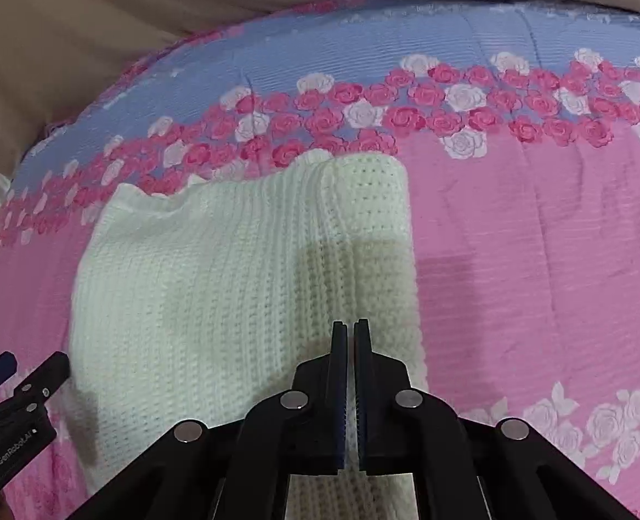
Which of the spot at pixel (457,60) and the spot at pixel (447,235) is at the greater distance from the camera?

The spot at pixel (457,60).

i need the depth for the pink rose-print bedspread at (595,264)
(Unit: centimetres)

16.8 centimetres.

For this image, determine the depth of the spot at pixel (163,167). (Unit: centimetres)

31.7 centimetres.

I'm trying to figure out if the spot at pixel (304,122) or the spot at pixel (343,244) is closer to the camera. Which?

The spot at pixel (343,244).

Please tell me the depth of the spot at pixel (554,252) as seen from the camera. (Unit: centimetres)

18.2 centimetres.

